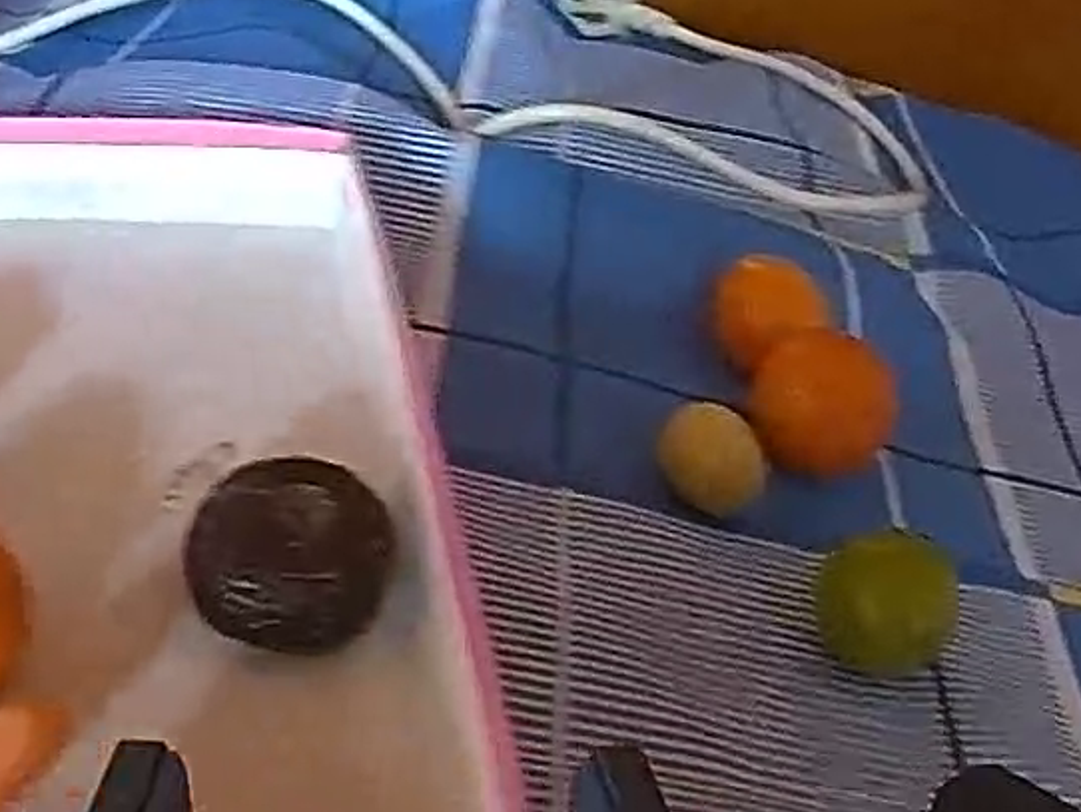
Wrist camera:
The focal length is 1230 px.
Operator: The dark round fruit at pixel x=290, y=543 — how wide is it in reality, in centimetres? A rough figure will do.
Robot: 4 cm or so.
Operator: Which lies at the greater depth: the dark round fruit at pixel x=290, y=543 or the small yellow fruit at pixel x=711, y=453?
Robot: The small yellow fruit lies farther out.
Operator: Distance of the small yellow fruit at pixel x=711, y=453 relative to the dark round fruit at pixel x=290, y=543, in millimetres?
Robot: They're about 115 mm apart.
